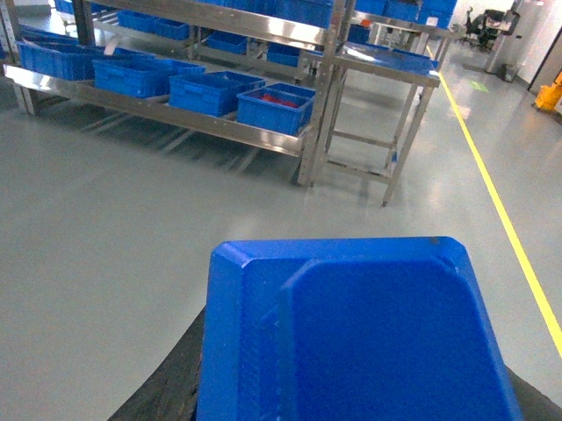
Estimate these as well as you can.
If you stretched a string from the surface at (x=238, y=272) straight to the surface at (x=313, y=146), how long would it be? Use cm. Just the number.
205
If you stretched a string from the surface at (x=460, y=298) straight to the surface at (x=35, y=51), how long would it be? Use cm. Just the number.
267
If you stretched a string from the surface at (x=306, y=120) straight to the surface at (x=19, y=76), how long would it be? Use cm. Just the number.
175
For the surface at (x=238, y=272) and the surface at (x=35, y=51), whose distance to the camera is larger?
surface at (x=35, y=51)
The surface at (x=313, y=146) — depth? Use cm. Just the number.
207
